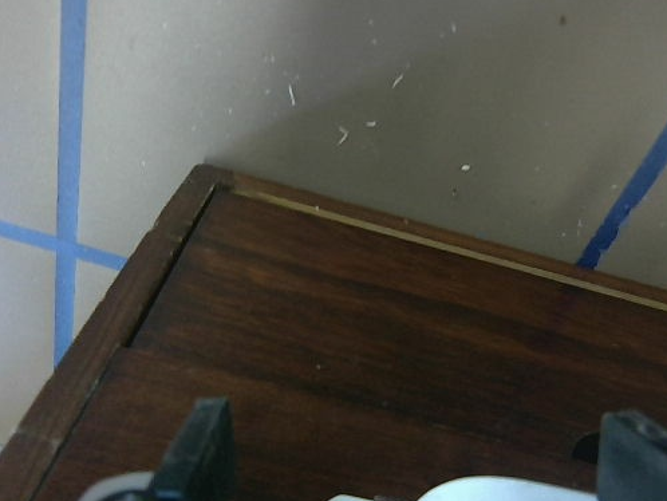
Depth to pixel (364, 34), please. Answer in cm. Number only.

23.7

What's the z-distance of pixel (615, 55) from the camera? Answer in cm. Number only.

22.8

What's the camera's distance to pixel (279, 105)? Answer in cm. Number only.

25.9

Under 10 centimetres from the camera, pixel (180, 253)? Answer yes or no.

no

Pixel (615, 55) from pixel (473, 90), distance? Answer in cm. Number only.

5.4

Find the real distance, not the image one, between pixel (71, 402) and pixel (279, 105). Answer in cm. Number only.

14.1

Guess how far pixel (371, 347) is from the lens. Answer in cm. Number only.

21.4

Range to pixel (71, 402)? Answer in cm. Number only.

17.3

